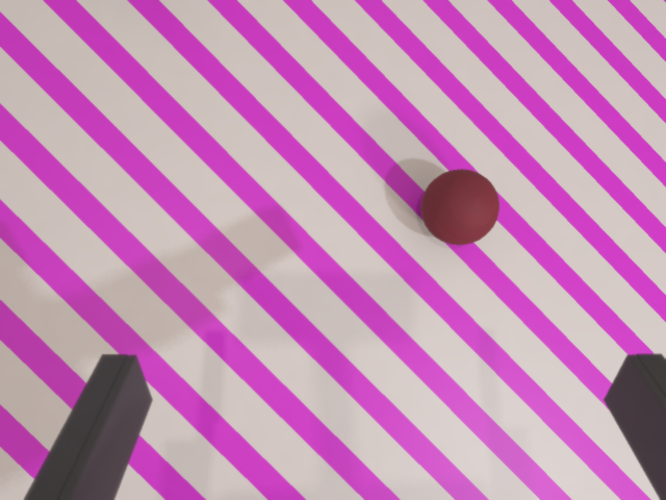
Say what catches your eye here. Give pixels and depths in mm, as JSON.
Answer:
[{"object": "ball", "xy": [460, 206], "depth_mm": 191}]

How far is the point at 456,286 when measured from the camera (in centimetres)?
22.1

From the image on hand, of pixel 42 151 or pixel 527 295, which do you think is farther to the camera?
pixel 527 295

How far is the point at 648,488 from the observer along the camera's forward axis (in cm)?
22.4

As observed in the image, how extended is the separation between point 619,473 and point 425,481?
0.098 metres

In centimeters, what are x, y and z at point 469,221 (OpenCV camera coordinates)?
(5.7, -1.2, 19.2)

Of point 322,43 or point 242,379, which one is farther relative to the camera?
point 322,43

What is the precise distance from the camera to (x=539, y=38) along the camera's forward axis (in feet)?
0.799

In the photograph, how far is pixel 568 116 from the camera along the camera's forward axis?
0.241m

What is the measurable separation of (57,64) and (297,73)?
106mm

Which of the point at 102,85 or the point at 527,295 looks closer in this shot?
the point at 102,85

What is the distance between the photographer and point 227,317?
7.97 inches

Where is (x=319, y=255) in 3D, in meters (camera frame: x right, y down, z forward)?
(-0.006, 0.003, 0.212)

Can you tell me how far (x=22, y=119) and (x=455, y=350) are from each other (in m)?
0.218

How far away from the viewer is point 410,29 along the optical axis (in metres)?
0.232

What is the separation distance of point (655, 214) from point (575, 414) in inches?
4.43

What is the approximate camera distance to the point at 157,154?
0.675ft

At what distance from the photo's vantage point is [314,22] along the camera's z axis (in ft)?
0.737
